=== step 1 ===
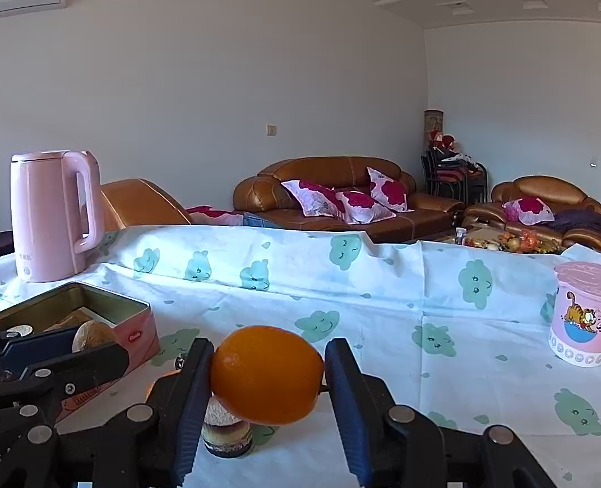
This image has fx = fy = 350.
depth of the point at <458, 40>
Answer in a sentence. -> The distance between the lens and the point at <458, 40> is 3.63 m.
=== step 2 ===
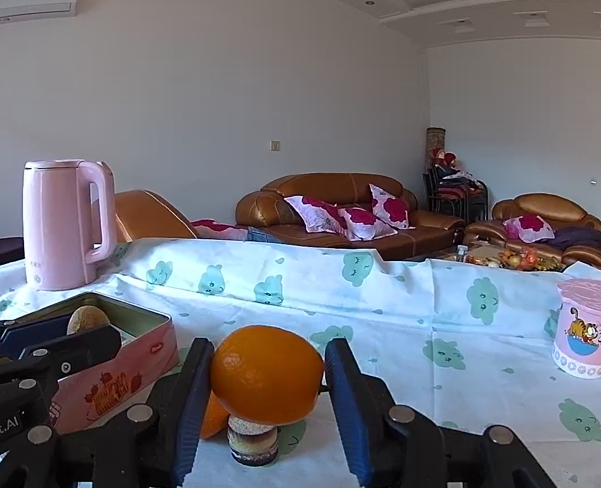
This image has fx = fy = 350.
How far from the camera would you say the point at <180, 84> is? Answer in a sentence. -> From the viewpoint of this photo, the point at <180, 84> is 2.29 m away.
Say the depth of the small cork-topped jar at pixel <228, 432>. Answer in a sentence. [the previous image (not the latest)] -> The camera sees the small cork-topped jar at pixel <228, 432> at a depth of 0.18 m.
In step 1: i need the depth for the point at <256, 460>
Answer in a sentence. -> The camera is separated from the point at <256, 460> by 0.19 m.
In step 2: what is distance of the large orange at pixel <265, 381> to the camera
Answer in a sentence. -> Judging by eye, the large orange at pixel <265, 381> is 0.10 m from the camera.
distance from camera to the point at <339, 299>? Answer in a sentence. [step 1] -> From where the picture was taken, the point at <339, 299> is about 0.42 m away.
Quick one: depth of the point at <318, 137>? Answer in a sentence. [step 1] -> The point at <318, 137> appears at a camera distance of 3.17 m.
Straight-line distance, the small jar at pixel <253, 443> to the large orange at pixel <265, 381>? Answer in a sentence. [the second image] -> The estimated distance from the large orange at pixel <265, 381> to the small jar at pixel <253, 443> is 0.12 m.
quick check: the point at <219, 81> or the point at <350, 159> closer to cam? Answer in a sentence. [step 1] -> Of the point at <219, 81> and the point at <350, 159>, the lower depth value goes to the point at <219, 81>.
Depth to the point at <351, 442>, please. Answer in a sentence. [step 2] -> The point at <351, 442> appears at a camera distance of 0.08 m.
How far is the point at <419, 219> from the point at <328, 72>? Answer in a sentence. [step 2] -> The Euclidean distance from the point at <419, 219> to the point at <328, 72> measures 1.74 m.
